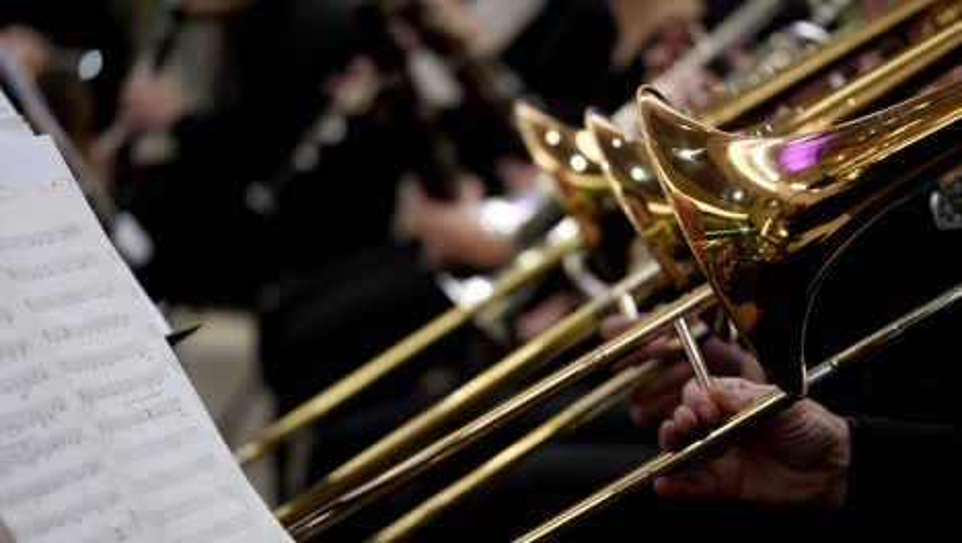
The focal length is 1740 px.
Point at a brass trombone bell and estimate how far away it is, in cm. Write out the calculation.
Position in the image: (642, 198)
Opposite edges: (595, 112), (687, 282)
Span in pixels = sqrt((687 - 595)^2 + (282 - 112)^2) = 193 px
Actual span: about 19.0 cm
Distance from the camera = focal length * actual span / span in pixels = 1740 * 19.0 / 193 = 171.3 cm
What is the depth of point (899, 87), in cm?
163.4
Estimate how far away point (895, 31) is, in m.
1.74
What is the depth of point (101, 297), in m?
1.35
